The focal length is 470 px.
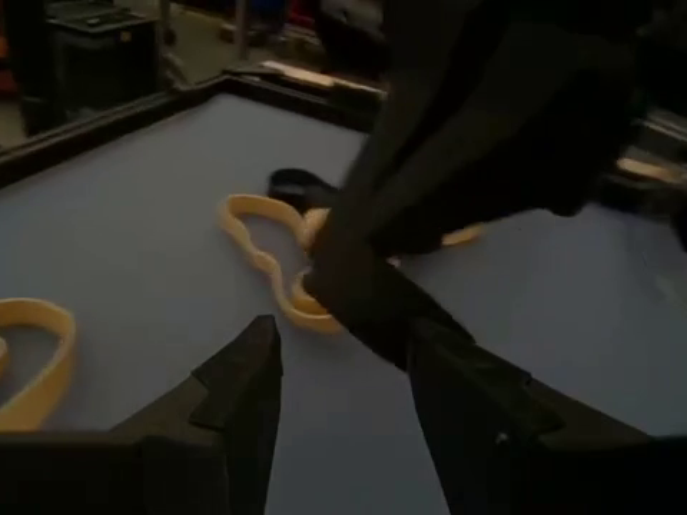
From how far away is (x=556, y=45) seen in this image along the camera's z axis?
0.109 m

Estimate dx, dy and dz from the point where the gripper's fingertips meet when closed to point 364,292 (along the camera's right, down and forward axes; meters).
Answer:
(0.004, -0.011, 0.007)

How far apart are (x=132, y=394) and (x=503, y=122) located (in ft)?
0.618

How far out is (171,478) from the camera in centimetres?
4.0

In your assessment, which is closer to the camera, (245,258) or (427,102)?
(427,102)

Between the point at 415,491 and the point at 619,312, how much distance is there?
8.76 inches

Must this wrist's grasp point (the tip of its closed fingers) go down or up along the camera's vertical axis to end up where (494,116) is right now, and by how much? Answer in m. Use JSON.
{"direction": "up", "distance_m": 0.055}

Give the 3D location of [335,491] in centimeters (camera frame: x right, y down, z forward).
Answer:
(-0.3, 9.6, 19.0)

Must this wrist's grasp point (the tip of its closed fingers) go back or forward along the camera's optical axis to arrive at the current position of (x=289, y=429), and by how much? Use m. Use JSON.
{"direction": "forward", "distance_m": 0.099}

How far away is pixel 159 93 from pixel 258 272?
29.2 centimetres

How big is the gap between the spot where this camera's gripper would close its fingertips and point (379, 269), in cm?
2.0

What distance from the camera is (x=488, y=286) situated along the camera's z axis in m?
0.333

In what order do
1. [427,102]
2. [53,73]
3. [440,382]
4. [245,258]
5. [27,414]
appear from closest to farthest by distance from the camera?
[440,382], [427,102], [27,414], [245,258], [53,73]

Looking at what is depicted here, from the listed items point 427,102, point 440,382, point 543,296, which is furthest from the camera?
point 543,296

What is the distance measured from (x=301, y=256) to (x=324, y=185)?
9.4cm

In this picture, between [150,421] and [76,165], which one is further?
[76,165]

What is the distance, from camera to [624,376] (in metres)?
0.285

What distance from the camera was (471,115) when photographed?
120 millimetres

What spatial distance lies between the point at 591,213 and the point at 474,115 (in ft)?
1.324

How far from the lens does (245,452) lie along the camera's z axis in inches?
2.70

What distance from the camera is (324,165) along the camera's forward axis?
44.3 cm

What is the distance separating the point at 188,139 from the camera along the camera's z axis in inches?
17.18

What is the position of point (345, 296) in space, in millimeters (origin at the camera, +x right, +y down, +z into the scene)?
(0, 10, 118)

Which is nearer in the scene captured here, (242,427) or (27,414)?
(242,427)

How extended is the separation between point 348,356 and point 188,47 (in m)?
3.738

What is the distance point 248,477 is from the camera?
0.071m

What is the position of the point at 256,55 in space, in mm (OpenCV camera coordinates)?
(-660, -1536, 3471)
